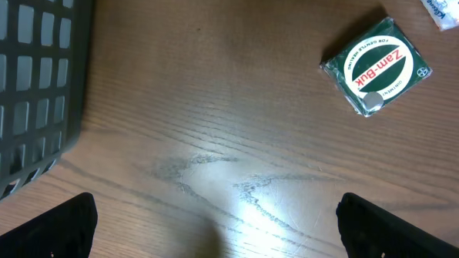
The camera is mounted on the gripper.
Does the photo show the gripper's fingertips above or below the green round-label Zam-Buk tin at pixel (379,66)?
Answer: below
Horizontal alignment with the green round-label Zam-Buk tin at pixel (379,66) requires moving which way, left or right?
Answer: right
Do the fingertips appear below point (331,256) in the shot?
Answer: no
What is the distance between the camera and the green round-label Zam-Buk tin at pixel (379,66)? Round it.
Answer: 21 cm
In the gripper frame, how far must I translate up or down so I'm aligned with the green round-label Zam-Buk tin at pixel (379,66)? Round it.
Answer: 2 cm up
